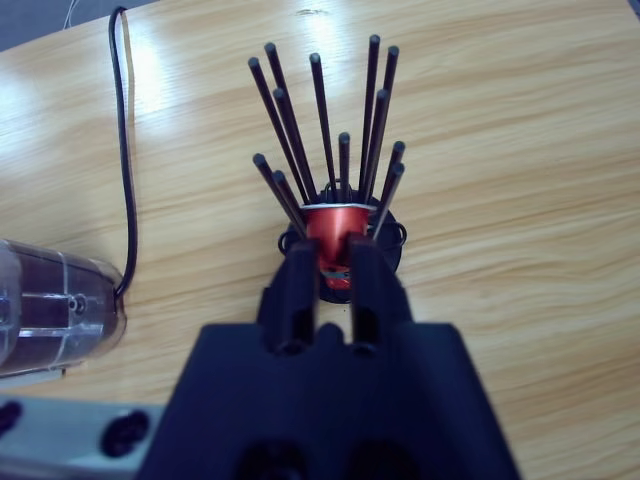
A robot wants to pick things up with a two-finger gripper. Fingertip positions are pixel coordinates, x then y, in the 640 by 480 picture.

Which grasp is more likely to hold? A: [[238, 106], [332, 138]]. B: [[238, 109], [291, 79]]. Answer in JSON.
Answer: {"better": "A", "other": "blocked"}

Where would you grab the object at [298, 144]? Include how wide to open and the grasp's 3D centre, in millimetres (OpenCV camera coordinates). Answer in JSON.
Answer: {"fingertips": [[261, 137], [306, 114]], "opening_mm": 23, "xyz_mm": [-20, -58, 135]}

